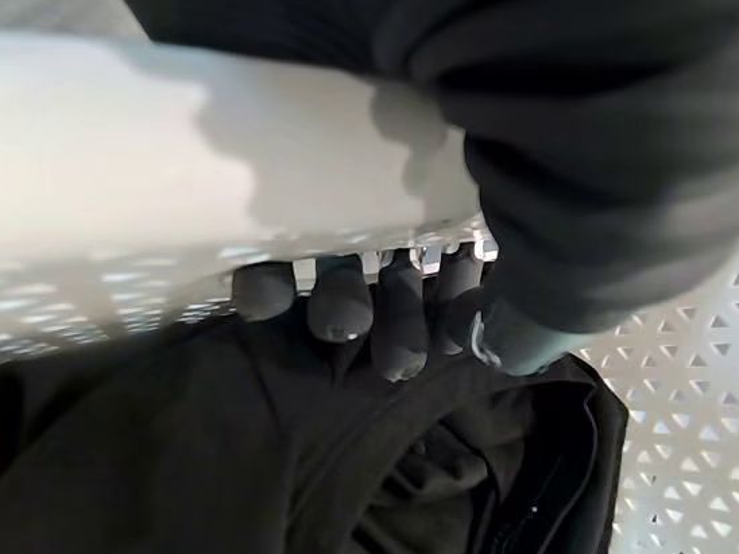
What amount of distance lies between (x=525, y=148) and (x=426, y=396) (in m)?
0.135

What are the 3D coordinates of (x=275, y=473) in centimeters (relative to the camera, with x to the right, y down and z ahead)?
(-3.3, 7.0, 14.9)

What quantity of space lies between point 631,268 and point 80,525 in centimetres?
16.8

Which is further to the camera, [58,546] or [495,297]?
[58,546]

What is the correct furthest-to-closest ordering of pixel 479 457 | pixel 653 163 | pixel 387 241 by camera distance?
pixel 479 457 > pixel 387 241 > pixel 653 163

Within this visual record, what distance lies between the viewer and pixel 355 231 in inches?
3.36

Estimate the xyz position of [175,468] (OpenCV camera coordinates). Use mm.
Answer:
(-67, 66, 146)

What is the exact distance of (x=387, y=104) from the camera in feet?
0.227

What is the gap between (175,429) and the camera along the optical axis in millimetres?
151

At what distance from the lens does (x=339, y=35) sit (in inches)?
2.26

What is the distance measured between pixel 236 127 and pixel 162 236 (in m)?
0.020

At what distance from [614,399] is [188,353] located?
0.638ft

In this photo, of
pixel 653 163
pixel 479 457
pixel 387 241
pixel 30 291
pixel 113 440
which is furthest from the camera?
pixel 479 457

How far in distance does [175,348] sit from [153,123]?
0.128m

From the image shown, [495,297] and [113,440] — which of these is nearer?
[495,297]

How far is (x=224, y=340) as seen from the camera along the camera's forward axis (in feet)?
0.556

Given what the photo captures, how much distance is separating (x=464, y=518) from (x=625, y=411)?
9.4 cm

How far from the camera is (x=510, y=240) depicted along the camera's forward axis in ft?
0.238

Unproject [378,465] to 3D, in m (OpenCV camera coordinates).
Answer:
(0.003, 0.073, 0.161)

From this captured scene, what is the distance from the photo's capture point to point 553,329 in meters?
0.082

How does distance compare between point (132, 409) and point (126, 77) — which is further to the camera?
point (132, 409)

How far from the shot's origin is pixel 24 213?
0.054m

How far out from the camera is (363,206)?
0.258 ft
